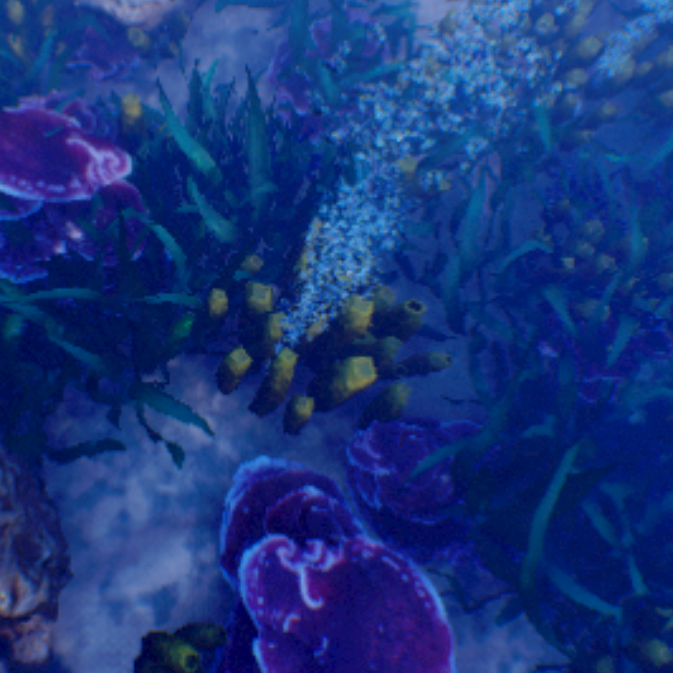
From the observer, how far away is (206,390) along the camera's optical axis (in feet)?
15.9

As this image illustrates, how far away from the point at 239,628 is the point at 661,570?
104 inches

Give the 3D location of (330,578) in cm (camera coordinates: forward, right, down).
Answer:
(398, -6, 115)

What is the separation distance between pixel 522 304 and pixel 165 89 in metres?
3.10

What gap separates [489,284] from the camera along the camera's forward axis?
5776 millimetres

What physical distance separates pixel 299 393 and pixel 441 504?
1.14m

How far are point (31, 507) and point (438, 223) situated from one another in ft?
11.1

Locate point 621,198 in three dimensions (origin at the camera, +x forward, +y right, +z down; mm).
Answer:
(6442, 2101, -1061)

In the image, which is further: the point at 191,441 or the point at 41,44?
the point at 41,44

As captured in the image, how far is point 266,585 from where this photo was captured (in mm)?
3889

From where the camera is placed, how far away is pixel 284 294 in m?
4.89

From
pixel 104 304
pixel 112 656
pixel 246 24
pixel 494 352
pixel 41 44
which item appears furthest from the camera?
pixel 246 24

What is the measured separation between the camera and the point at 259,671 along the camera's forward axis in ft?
12.7

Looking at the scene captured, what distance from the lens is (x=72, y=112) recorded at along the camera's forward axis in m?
5.47

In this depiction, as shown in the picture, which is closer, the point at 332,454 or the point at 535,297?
the point at 332,454

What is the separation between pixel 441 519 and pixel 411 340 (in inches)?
47.4

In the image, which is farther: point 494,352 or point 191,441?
point 494,352

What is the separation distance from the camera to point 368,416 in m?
4.96

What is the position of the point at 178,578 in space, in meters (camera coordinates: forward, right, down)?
(4.31, -0.87, 1.28)

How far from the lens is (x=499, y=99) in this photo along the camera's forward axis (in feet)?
20.3

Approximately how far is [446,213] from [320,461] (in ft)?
7.37

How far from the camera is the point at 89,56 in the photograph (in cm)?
605

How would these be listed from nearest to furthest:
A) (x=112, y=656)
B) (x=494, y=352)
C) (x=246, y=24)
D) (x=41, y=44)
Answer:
(x=112, y=656)
(x=494, y=352)
(x=41, y=44)
(x=246, y=24)
